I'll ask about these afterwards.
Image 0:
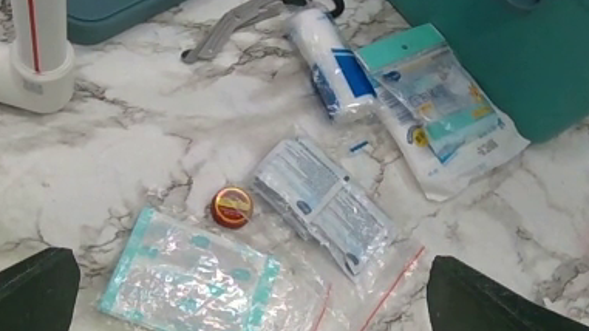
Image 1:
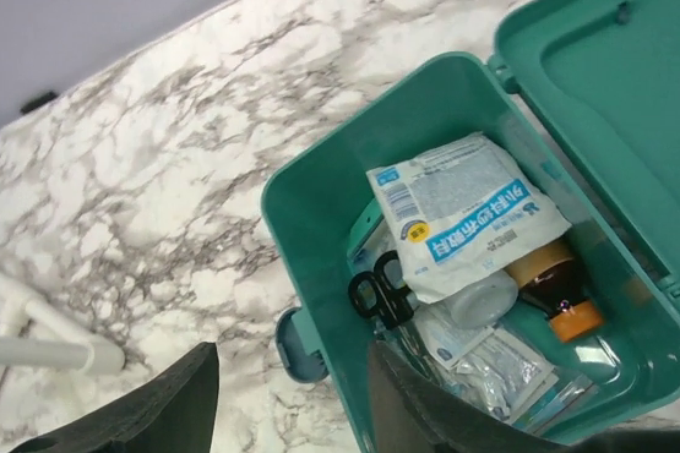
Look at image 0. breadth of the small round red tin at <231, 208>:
27 mm
